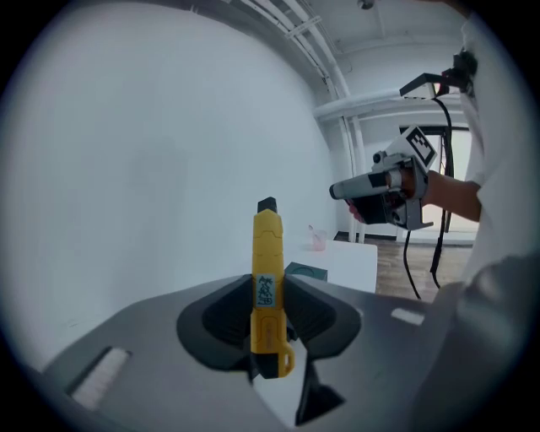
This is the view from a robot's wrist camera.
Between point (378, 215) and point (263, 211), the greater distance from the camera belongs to point (378, 215).
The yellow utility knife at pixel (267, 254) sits 108 mm from the camera.
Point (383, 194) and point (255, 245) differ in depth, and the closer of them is point (255, 245).
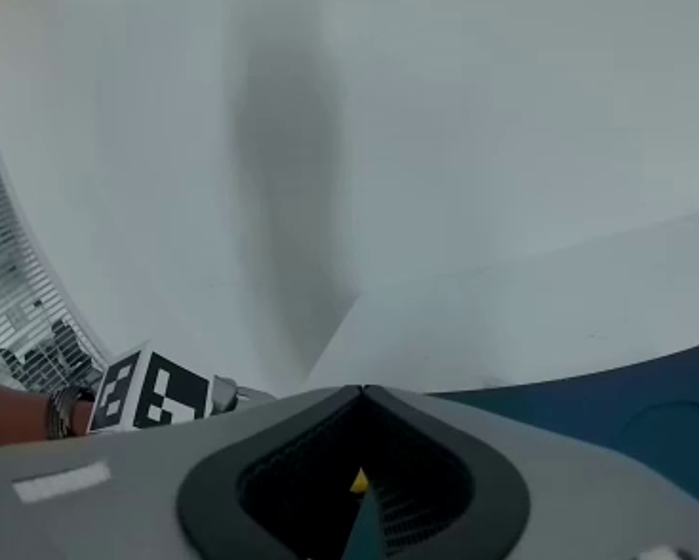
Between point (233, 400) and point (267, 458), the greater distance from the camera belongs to point (233, 400).
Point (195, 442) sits 62 mm from the camera.
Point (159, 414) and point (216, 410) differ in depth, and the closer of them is point (159, 414).
